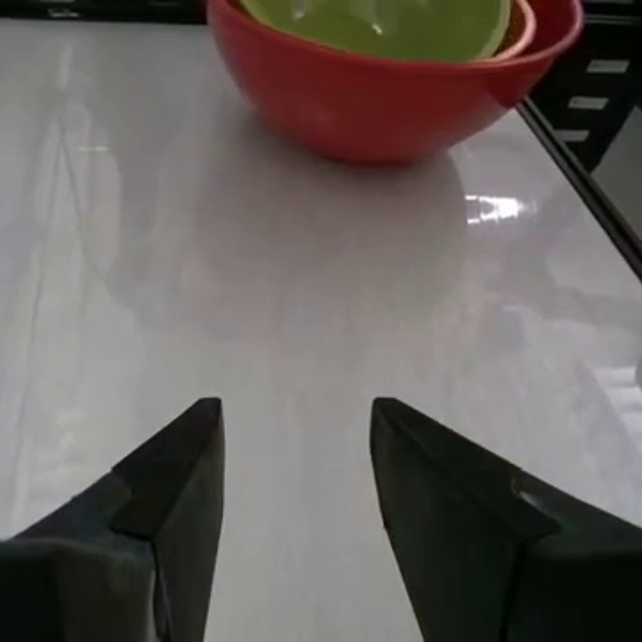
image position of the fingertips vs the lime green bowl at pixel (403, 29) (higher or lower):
lower
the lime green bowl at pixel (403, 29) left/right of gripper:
right
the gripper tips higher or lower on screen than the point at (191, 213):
lower
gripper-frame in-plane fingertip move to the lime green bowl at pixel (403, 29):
right by 10.6 cm; up by 11.7 cm
